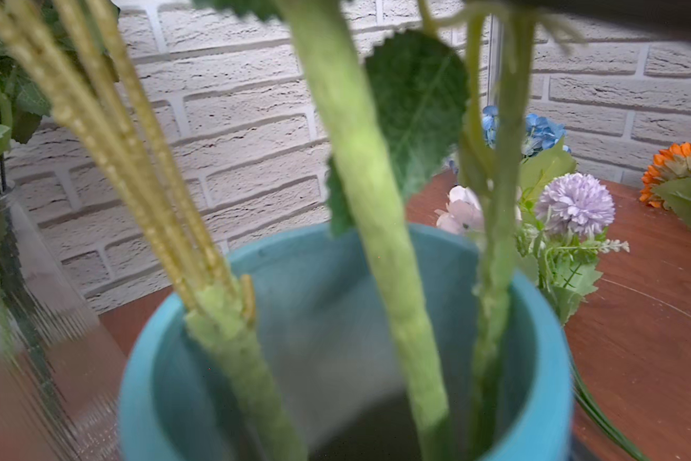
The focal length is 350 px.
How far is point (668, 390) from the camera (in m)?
0.278
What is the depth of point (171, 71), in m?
0.421
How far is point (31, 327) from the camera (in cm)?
21.8
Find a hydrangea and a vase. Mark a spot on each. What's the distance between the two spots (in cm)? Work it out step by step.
Hydrangea: pixel (575, 208), depth ≈ 34.3 cm
Vase: pixel (31, 359), depth ≈ 22.0 cm
Offset across the image ≈ 42.2 cm
Depth offset = 34.3 − 22.0 = 12.3 cm
Total distance = √(offset across the image² + depth offset²) = √(42.2² + 12.3²) = 44.0 cm
